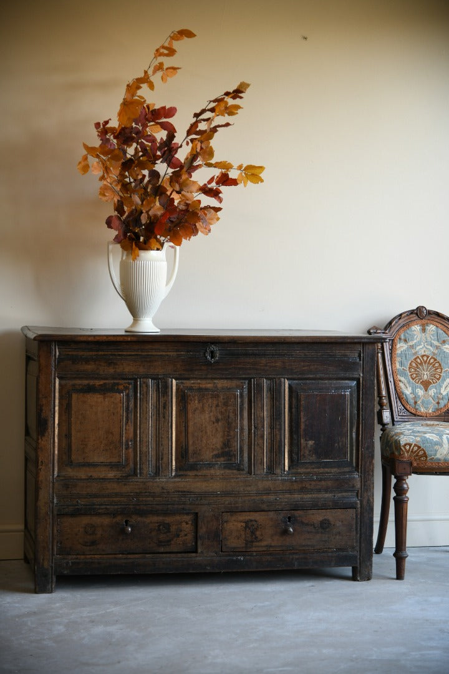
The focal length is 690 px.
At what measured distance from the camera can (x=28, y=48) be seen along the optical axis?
289 centimetres

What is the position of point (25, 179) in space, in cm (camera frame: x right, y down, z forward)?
(-84, -66, 290)

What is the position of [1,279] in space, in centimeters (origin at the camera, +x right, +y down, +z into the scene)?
(-94, -24, 290)

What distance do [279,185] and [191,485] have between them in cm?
139

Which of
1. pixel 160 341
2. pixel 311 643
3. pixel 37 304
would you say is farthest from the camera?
pixel 37 304

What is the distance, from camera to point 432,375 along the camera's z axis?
9.84 ft

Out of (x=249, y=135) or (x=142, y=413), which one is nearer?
(x=142, y=413)

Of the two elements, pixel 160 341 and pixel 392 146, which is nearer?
pixel 160 341

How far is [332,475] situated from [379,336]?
1.78 ft

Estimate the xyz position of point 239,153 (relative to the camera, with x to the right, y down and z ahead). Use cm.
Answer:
(7, -80, 302)

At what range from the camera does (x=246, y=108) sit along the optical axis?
303cm

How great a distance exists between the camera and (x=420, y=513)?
316 centimetres

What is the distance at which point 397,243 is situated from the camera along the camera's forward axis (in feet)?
10.3

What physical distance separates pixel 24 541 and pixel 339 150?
217 cm

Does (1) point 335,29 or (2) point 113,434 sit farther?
(1) point 335,29

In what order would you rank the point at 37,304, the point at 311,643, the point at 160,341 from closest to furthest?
the point at 311,643, the point at 160,341, the point at 37,304

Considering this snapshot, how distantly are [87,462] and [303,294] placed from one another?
1236 mm

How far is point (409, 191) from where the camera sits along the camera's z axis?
3.16m

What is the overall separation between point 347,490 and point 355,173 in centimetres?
142

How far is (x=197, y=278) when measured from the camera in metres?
3.02

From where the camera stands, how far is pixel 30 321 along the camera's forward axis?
291 cm

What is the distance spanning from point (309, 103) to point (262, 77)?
0.79 ft

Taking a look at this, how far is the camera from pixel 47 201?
2.92 metres
